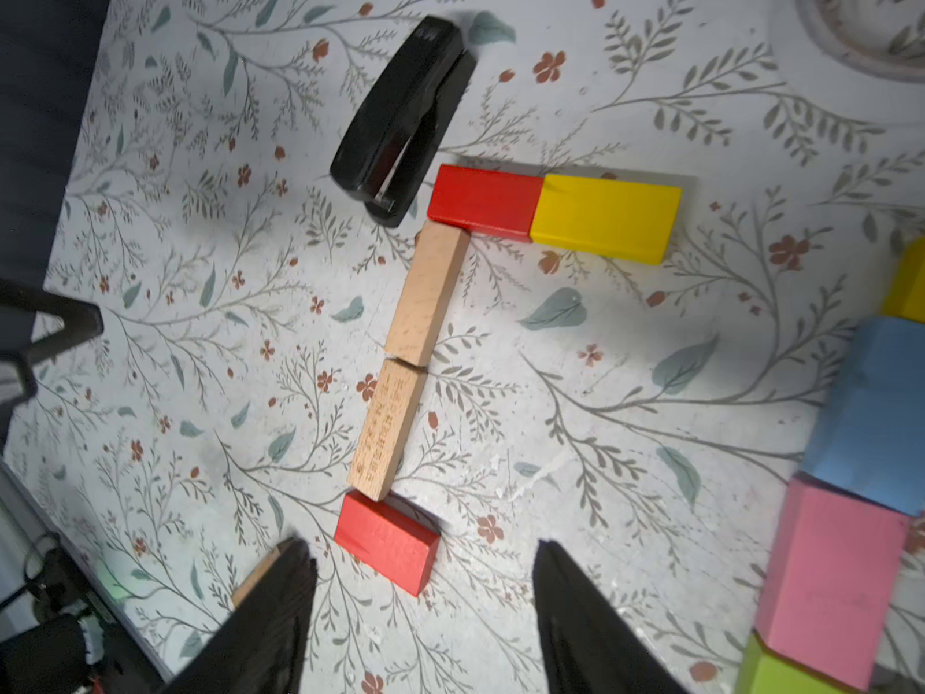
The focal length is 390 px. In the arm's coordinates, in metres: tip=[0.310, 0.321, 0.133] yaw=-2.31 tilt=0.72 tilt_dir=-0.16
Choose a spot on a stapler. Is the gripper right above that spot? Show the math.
Stapler: pixel (403, 119)
Where the gripper would land: (529, 472)
Gap right in the image ≈ -0.053 m
Gap up in the image ≈ 0.172 m
Image right, in the arm's axes = (cos(yaw), sin(yaw)) = (cos(-2.31), sin(-2.31)) = (-0.674, -0.739)
Image up, in the arm's axes = (-sin(yaw), cos(yaw)) = (0.739, -0.674)
Move = gap right × image right + gap up × image up = -0.053 × (-0.674, -0.739) + 0.172 × (0.739, -0.674) = (0.163, -0.077) m
Goal = tip + move = (0.310, 0.321) + (0.163, -0.077) = (0.473, 0.244) m
Distance to move = √(0.163² + (-0.077)²) = 0.180 m
Lined up (within 0.02 m)? 0.180 ≥ 0.02, so no
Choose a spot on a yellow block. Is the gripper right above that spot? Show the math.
Yellow block: pixel (595, 215)
Where the gripper would land: (529, 472)
Gap right in the image ≈ 0.038 m
Gap up in the image ≈ 0.117 m
Image right, in the arm's axes = (cos(yaw), sin(yaw)) = (cos(-2.31), sin(-2.31)) = (-0.674, -0.739)
Image up, in the arm's axes = (-sin(yaw), cos(yaw)) = (0.739, -0.674)
Move = gap right × image right + gap up × image up = 0.038 × (-0.674, -0.739) + 0.117 × (0.739, -0.674) = (0.061, -0.107) m
Goal = tip + move = (0.310, 0.321) + (0.061, -0.107) = (0.371, 0.214) m
Distance to move = √(0.061² + (-0.107)²) = 0.123 m
Lined up (within 0.02 m)? 0.123 ≥ 0.02, so no
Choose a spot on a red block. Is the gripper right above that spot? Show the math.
Red block: pixel (395, 545)
Where the gripper would land: (529, 472)
Gap right in the image ≈ -0.073 m
Gap up in the image ≈ -0.041 m
Image right, in the arm's axes = (cos(yaw), sin(yaw)) = (cos(-2.31), sin(-2.31)) = (-0.674, -0.739)
Image up, in the arm's axes = (-sin(yaw), cos(yaw)) = (0.739, -0.674)
Move = gap right × image right + gap up × image up = -0.073 × (-0.674, -0.739) + (-0.041) × (0.739, -0.674) = (0.019, 0.082) m
Goal = tip + move = (0.310, 0.321) + (0.019, 0.082) = (0.329, 0.403) m
Distance to move = √(0.019² + 0.082²) = 0.084 m
Lined up (within 0.02 m)? 0.084 ≥ 0.02, so no
